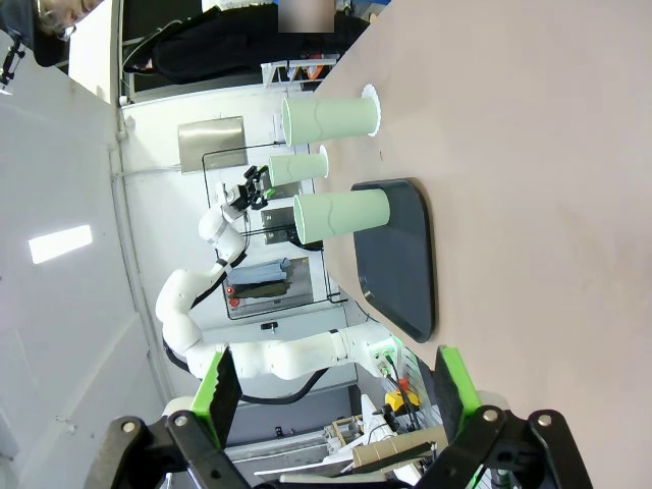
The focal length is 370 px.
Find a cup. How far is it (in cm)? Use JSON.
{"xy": [324, 216], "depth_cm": 60.4}
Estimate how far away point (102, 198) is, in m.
3.256
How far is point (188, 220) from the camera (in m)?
4.090
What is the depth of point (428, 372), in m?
0.893
